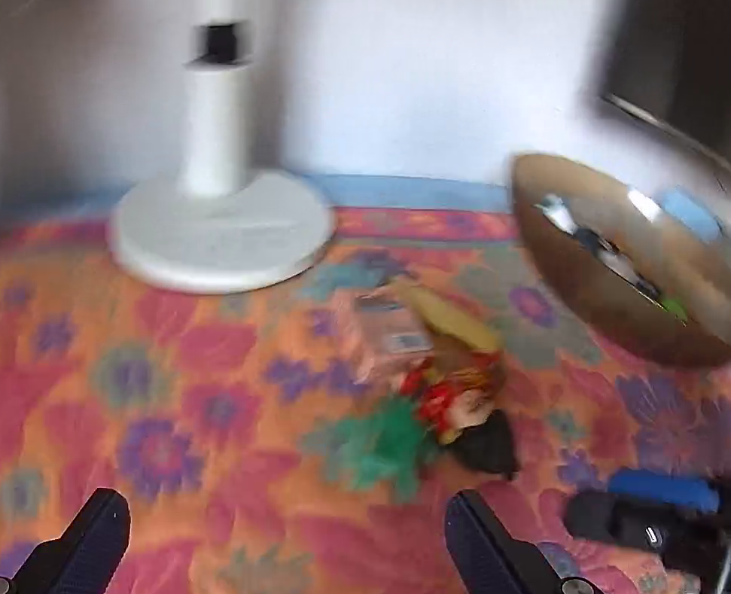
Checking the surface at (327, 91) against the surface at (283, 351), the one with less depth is the surface at (283, 351).
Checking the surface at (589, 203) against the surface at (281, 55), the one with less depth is the surface at (281, 55).
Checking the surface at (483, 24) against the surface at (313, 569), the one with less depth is the surface at (313, 569).
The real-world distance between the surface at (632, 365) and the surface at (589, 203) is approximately 7.6 inches.
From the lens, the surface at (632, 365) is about 12.2 inches away.
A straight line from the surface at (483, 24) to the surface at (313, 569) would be 19.1 inches long.
